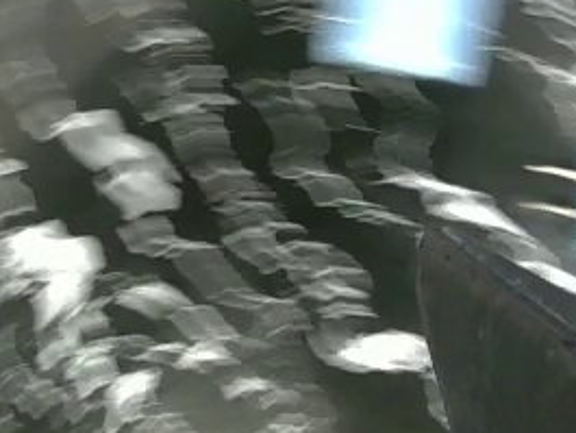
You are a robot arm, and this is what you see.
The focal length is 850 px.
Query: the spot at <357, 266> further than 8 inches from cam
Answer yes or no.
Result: yes
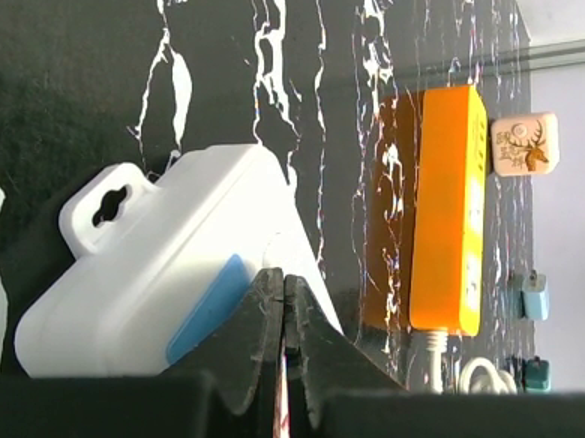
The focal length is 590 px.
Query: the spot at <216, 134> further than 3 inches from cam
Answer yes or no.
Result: yes
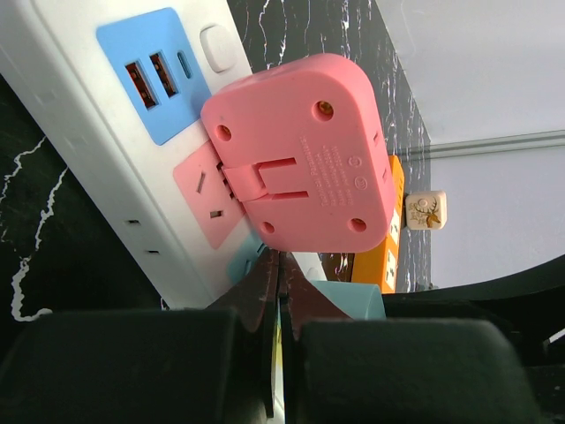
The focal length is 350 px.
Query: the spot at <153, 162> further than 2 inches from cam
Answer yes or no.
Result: yes
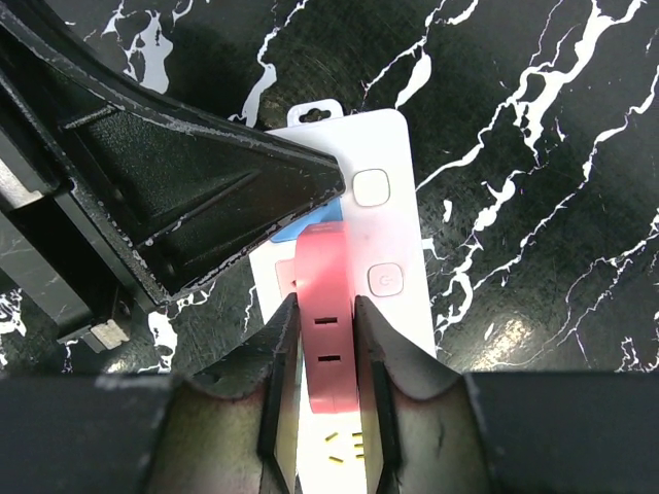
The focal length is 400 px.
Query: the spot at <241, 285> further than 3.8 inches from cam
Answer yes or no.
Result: yes
